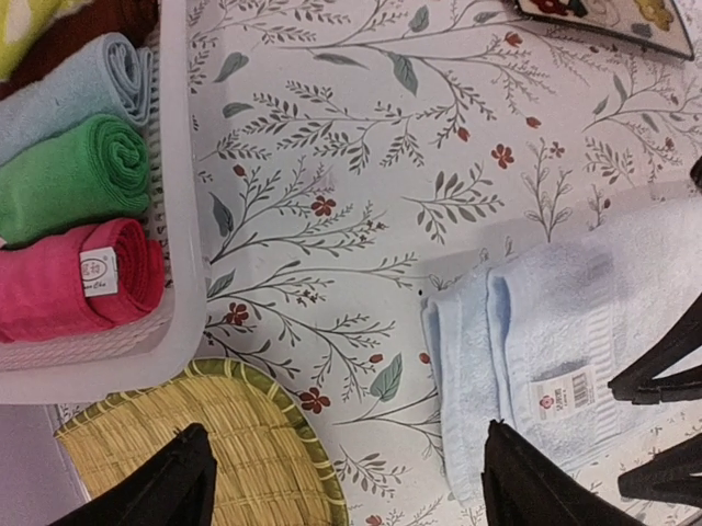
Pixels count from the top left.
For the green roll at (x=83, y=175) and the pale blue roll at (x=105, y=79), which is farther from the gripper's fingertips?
The pale blue roll.
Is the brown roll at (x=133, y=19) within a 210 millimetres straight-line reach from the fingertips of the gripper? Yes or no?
No.
